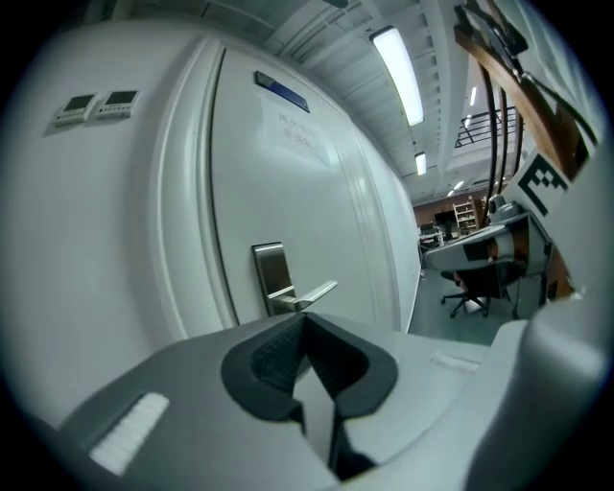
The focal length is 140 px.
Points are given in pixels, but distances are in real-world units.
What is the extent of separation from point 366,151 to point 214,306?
4.728 ft

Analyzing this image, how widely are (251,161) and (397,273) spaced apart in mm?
1184

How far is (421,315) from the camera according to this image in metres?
1.36

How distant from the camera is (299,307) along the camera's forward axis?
0.813 ft

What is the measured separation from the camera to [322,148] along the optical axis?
52.0 centimetres

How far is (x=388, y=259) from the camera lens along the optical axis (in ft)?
2.71

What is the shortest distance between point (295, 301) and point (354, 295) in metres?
0.31

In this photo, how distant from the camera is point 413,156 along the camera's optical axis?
220.7cm

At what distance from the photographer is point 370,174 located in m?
0.87

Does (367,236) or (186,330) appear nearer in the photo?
(186,330)

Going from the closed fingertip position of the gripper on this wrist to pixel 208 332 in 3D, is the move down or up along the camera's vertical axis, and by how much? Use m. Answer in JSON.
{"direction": "down", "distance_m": 0.078}

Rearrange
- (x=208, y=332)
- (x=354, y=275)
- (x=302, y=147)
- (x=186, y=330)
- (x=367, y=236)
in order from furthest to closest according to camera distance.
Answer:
1. (x=367, y=236)
2. (x=354, y=275)
3. (x=302, y=147)
4. (x=208, y=332)
5. (x=186, y=330)

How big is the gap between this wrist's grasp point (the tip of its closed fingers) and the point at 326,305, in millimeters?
292

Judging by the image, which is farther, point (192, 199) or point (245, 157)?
point (245, 157)

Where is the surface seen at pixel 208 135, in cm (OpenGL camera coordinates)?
(-20.1, 22.8, -22.2)

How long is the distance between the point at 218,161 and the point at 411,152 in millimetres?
3247

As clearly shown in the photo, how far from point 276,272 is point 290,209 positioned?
0.16 meters

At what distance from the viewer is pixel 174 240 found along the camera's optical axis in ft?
0.54

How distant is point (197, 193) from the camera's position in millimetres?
205

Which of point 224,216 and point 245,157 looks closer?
point 224,216

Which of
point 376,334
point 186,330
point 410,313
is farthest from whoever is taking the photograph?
point 410,313

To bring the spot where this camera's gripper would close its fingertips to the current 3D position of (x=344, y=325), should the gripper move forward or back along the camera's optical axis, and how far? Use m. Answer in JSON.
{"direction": "back", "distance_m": 0.028}

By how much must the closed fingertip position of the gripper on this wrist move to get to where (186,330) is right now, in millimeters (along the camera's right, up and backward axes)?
(-174, -65, -41)

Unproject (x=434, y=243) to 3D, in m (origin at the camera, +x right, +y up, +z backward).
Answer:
(2.783, 0.063, -2.545)

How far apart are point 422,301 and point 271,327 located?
235.6 centimetres

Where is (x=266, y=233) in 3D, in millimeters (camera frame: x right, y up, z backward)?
(-81, 26, -289)

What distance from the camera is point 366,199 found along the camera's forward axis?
0.73 metres
